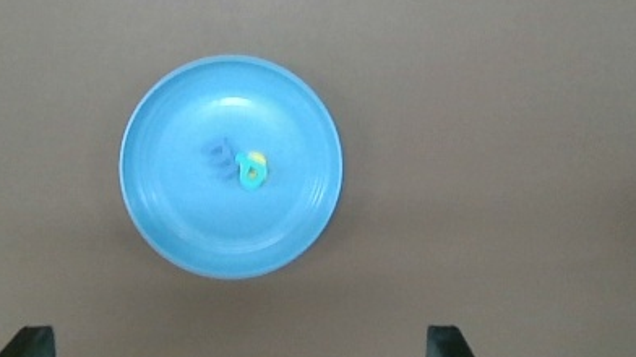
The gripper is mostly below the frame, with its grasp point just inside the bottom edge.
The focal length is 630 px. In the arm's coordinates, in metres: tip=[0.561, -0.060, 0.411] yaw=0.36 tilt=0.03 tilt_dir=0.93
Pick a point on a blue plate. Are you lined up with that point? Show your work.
Blue plate: pixel (189, 210)
Spot straight below the gripper: (259, 140)
Gap right in the picture: about -0.065 m
Gap up in the picture: about -0.062 m
Picture right, in the arm's axes = (cos(yaw), sin(yaw)) = (cos(0.36), sin(0.36)) = (0.936, 0.352)
Picture up, in the arm's axes = (-sin(yaw), cos(yaw)) = (-0.352, 0.936)
Move = gap right * picture right + gap up * picture up = -0.065 * (0.936, 0.352) + (-0.062) * (-0.352, 0.936) = (-0.039, -0.081) m
Target = tip + move = (0.561, -0.060) + (-0.039, -0.081) = (0.522, -0.141) m
Length of the move = sqrt((-0.039)^2 + (-0.081)^2) = 0.090 m
Lined up (within 0.02 m)? 0.090 >= 0.02, so no
